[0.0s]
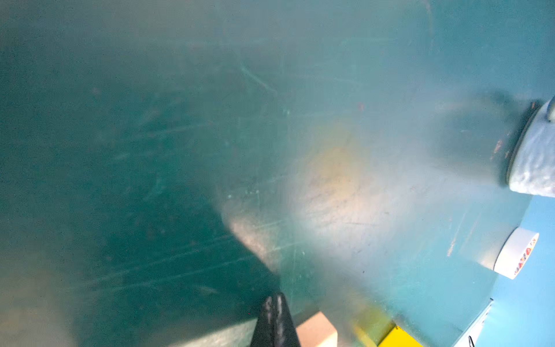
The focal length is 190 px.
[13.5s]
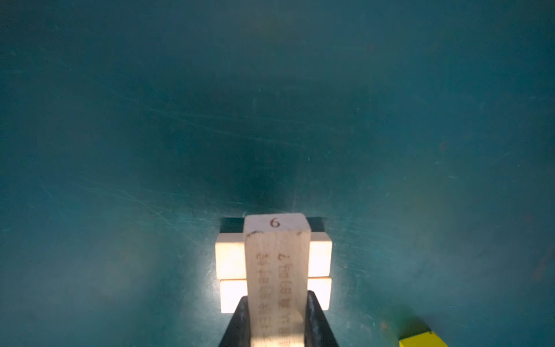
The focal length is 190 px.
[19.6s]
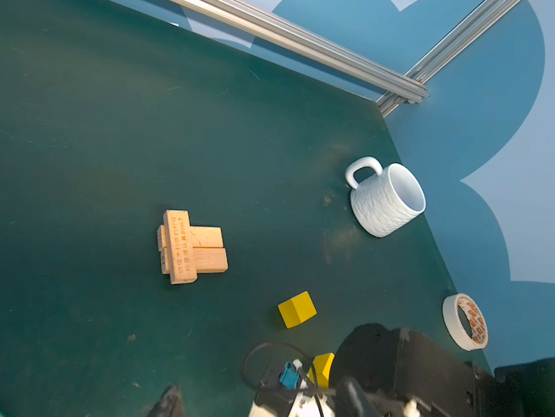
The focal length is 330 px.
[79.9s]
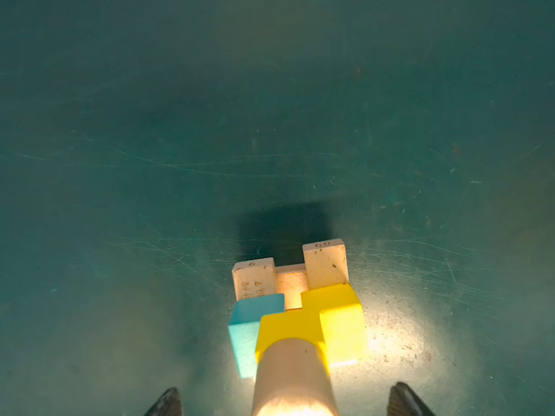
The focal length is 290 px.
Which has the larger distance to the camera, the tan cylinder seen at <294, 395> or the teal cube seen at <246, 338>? the teal cube
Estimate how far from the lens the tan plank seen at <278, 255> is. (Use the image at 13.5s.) 7.6 cm
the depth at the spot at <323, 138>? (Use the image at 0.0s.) 8.1 cm
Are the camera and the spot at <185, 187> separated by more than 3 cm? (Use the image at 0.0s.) yep
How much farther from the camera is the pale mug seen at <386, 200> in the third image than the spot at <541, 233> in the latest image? 35.2 cm
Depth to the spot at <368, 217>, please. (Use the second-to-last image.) 56.6 cm
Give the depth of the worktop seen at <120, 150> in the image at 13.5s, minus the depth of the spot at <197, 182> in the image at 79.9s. -7.6 cm
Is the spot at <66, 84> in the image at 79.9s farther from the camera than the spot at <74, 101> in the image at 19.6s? nope
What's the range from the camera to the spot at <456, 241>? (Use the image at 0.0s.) 20.7 cm
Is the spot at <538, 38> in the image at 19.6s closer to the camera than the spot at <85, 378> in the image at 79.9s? nope
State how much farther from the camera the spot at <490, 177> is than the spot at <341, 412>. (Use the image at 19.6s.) 61.4 cm
